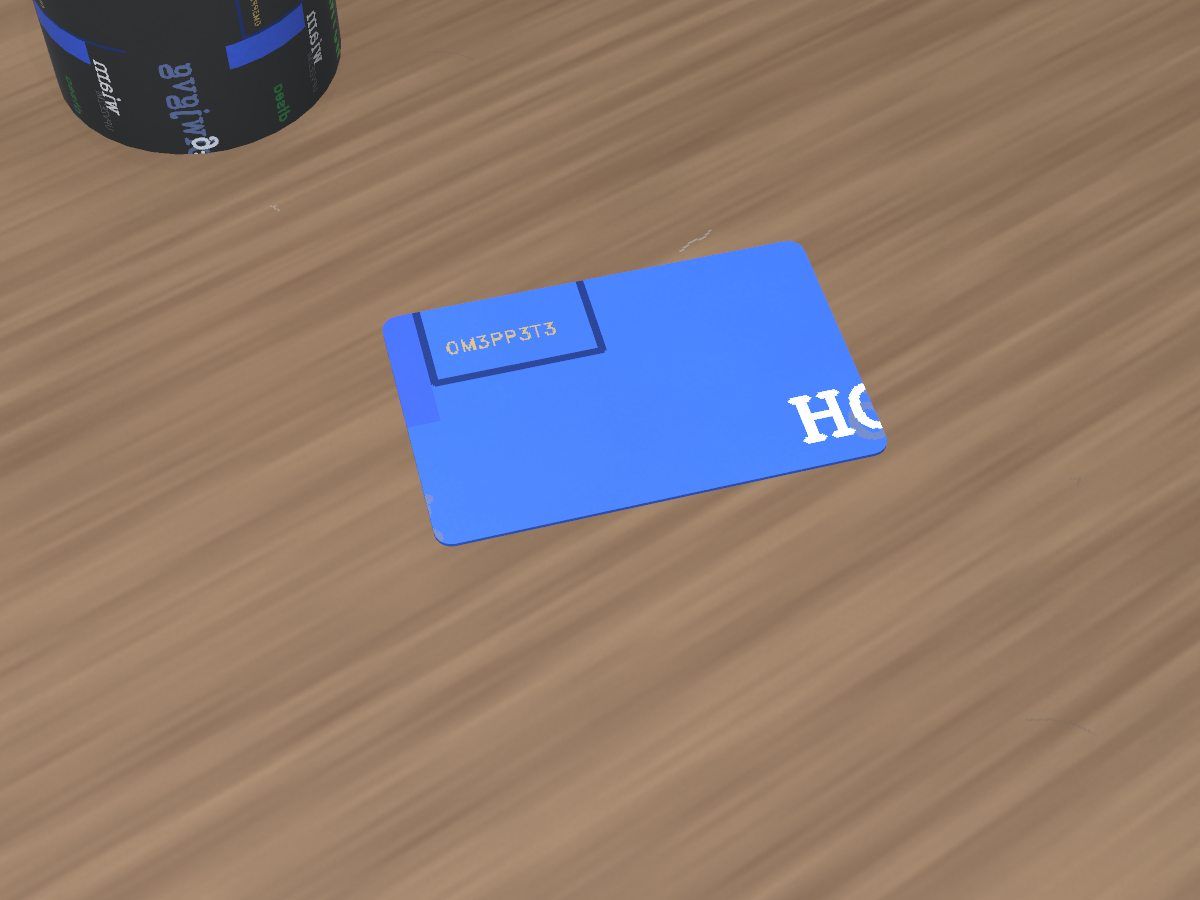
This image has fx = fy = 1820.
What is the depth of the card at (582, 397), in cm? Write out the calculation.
Physical size: about 8.6 cm
Endpoints: (409, 435), (844, 341)
Apparent size = sqrt((844 - 409)^2 + (435 - 341)^2) = 445 px
Depth = focal length * physical size / apparent size = 1820 * 8.6 / 445 = 35.2 cm
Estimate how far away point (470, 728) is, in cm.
30.4
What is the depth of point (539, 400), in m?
0.34
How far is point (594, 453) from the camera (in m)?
0.34
